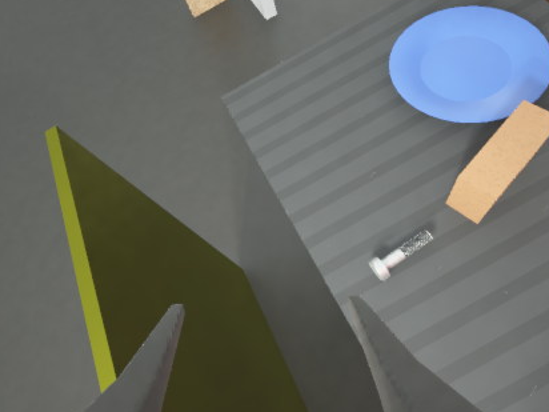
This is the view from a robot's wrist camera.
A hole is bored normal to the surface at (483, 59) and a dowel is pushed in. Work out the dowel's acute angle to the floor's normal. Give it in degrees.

0

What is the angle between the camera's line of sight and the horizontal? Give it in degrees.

65

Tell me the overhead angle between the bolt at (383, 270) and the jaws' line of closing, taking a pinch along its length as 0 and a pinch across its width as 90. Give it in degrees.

29

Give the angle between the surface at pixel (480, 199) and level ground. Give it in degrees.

89

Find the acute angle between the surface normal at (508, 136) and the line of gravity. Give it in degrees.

0

